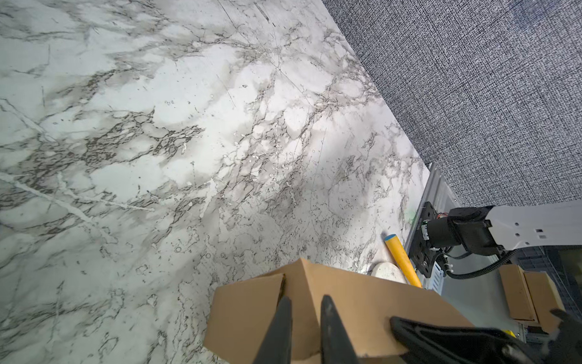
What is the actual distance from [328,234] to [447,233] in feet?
0.971

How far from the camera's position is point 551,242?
1.021ft

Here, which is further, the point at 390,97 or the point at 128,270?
the point at 390,97

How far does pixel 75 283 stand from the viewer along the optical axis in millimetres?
187

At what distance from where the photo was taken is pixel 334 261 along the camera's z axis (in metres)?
0.336

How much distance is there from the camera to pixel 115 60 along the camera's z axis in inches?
10.51

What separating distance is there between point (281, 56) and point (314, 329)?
0.460 m

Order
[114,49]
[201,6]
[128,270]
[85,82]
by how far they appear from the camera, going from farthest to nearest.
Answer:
[201,6] → [114,49] → [85,82] → [128,270]

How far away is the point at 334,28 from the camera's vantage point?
627 millimetres

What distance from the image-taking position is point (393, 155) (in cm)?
56.4

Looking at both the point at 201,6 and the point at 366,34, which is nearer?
the point at 201,6

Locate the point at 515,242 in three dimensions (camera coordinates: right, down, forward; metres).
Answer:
(0.391, 0.097, 0.348)

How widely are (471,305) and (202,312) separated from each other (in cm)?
65.1

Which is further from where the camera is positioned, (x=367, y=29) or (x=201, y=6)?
(x=367, y=29)

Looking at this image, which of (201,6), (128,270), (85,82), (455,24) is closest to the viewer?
(128,270)

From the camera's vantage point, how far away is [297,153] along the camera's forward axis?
1.225ft

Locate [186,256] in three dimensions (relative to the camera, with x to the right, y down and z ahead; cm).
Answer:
(-11.0, 7.4, 23.4)

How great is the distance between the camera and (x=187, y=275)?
0.229m

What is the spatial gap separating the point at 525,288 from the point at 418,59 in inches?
29.03

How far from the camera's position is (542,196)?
0.578 m

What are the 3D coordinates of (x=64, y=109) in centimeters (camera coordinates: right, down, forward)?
(-21.9, -6.6, 22.5)

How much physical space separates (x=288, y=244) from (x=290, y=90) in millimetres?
277

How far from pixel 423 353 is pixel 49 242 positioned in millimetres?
281
